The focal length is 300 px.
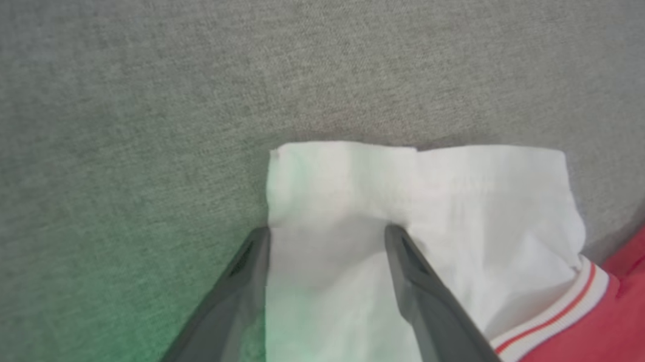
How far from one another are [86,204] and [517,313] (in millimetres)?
178

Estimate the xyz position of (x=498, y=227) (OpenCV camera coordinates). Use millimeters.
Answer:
(76, 20, 124)

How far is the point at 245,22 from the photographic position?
0.120 meters

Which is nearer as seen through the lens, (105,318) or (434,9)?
(105,318)

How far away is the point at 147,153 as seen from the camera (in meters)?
0.106

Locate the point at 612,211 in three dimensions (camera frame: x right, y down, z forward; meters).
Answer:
(0.169, 0.018, 0.160)

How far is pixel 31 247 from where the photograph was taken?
9.6 cm

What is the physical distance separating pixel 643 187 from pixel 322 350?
0.715 ft

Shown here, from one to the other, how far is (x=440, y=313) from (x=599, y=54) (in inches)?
8.23

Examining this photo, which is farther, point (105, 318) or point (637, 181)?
point (637, 181)

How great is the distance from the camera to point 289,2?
0.125m

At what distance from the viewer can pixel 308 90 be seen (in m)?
0.122

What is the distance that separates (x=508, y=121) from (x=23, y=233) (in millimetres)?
204

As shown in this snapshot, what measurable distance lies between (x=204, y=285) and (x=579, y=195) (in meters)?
0.192

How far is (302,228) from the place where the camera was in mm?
112

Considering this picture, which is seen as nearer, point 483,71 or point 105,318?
point 105,318

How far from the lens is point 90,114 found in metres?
0.104

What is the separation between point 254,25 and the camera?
121mm

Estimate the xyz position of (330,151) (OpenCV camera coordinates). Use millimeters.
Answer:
(3, -12, 113)

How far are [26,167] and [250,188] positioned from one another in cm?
7.3

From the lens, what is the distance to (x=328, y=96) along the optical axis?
12.4cm
